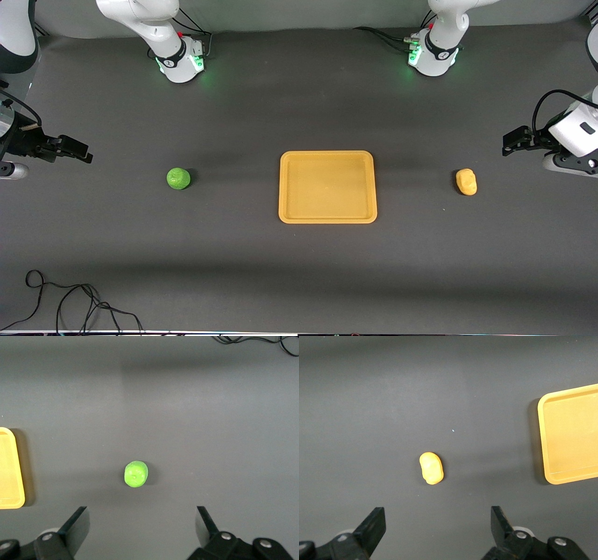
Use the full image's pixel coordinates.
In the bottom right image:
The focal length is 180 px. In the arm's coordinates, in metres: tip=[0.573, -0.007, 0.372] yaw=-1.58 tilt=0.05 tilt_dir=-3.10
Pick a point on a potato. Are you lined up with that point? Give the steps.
Potato: pixel (432, 468)
Where the gripper would land: (446, 454)
Error right in the image ≈ -0.039 m
Error up in the image ≈ -0.032 m
Image right, in the arm's axes = (cos(yaw), sin(yaw)) = (cos(-1.58), sin(-1.58)) = (-0.009, -1.000)
Image up, in the arm's axes = (-sin(yaw), cos(yaw)) = (1.000, -0.009)
Move = error right · image right + error up · image up = -0.039 · (-0.009, -1.000) + (-0.032) · (1.000, -0.009) = (-0.032, 0.039) m
Target = tip + move = (0.573, -0.007) + (-0.032, 0.039) = (0.541, 0.032) m
Distance to move = √((-0.032)² + 0.039²) = 0.050 m
Lined up (within 0.02 m)? 0.050 ≥ 0.02, so no
